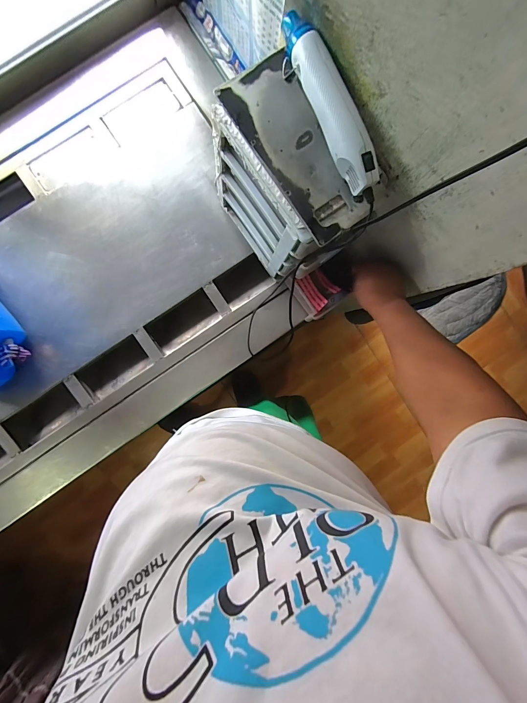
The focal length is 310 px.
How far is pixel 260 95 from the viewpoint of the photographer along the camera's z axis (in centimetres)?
39.0

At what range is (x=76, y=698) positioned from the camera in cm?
18.9

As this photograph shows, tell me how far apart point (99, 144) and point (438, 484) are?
2.525ft

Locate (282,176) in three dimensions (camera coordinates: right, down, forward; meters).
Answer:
(0.024, -0.226, 0.395)

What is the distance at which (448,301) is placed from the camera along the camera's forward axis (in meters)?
1.215

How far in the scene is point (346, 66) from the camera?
0.361 meters

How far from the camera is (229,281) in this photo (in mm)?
761

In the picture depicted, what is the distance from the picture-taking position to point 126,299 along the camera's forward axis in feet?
2.028

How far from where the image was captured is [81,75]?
593 mm

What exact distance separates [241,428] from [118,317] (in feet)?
1.328

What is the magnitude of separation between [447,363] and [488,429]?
4.09 inches

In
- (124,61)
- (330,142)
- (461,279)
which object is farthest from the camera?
(124,61)

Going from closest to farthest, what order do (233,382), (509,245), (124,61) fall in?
(509,245), (124,61), (233,382)

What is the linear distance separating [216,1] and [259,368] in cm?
96.8

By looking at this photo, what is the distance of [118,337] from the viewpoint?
62.0 cm

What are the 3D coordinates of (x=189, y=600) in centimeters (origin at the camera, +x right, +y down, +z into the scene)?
(-5.3, 17.9, 22.0)

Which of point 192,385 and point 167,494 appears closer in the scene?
point 167,494

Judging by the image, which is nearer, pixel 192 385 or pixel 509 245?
pixel 509 245

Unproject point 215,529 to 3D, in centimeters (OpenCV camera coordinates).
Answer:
(-3.9, 14.5, 25.0)

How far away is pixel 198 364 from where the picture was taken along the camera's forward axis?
2.105 feet

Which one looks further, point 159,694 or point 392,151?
point 392,151

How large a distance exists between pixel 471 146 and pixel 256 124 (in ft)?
0.815

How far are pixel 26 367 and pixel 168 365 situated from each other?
0.281m
